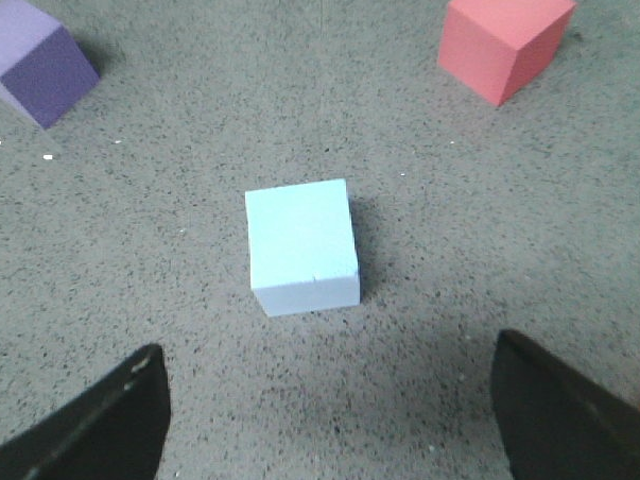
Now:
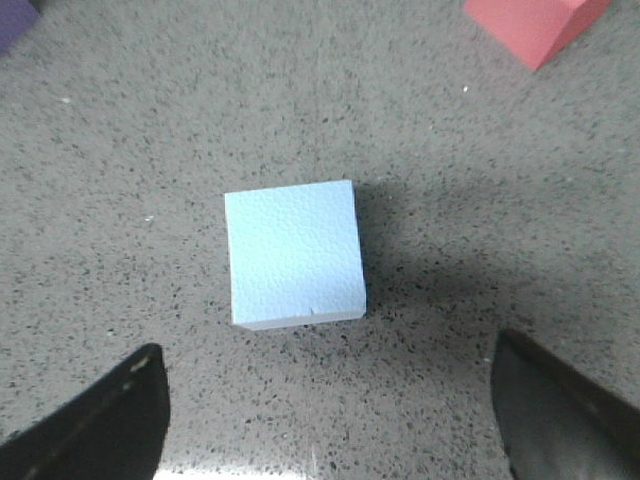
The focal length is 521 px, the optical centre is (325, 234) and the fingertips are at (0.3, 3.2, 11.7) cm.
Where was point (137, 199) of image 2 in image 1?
[173, 215]
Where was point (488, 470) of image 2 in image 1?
[474, 432]
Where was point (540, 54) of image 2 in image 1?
[499, 92]
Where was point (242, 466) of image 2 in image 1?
[258, 432]
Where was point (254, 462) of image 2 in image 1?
[268, 428]
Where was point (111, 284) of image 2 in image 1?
[151, 282]
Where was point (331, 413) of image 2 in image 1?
[335, 385]
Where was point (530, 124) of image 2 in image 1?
[495, 148]
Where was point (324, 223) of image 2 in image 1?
[324, 212]
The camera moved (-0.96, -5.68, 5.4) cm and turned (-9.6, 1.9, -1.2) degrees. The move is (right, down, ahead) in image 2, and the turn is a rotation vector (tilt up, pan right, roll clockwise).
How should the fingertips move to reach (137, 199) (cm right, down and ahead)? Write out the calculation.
Match in image 1: (173, 215)
Lens distortion: small
With the camera's turn undone = (173, 215) rotated by (9.6, -1.9, 1.2) degrees = (152, 122)
Disparity in y = 122 − 199 = -77 px
Pixels from centre = 122 − 234 = -112 px
Depth = (focal length × move down − pixels from centre × move ahead) ÷ disparity = (521 × (-5.68) − (-112) × 5.4) ÷ (-77) = (-2959.28 − (-604.8)) ÷ (-77) = -2354.48 ÷ (-77) = 30.6 cm
Right of the camera = (x − centre x) × depth ÷ focal length = (137 − 325) × 30.6 ÷ 521 = -11.0 cm
Down from the camera = (y − centre y) × depth ÷ focal length = (199 − 234) × 30.6 ÷ 521 = -2.1 cm
From the fingertips = (right, down, depth) − fingertips = (-11.0, -2.1, 30.6) − (0.3, 3.2, 11.7) = (-11.3, -5.3, 18.9) cm
If I closed now, would that point be between the fingertips? no
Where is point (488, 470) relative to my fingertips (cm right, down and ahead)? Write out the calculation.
Match in image 1: (474, 432)
Lens distortion: small
With the camera's turn undone = (474, 432) rotated by (9.6, -1.9, 1.2) degrees = (446, 339)
Disparity in y = 339 − 470 = -131 px
Pixels from centre = 339 − 234 = 105 px
Depth = (focal length × move down − pixels from centre × move ahead) ÷ disparity = (521 × (-5.68) − 105 × 5.4) ÷ (-131) = (-2959.28 − 567) ÷ (-131) = -3526.28 ÷ (-131) = 26.9 cm
Right of the camera = (x − centre x) × depth ÷ focal length = (488 − 325) × 26.9 ÷ 521 = 8.4 cm
Down from the camera = (y − centre y) × depth ÷ focal length = (470 − 234) × 26.9 ÷ 521 = 12.2 cm
From the fingertips = (right, down, depth) − fingertips = (8.4, 12.2, 26.9) − (0.3, 3.2, 11.7) = (8.1, 9.0, 15.2) cm
If I closed now, would that point be between the fingertips? no
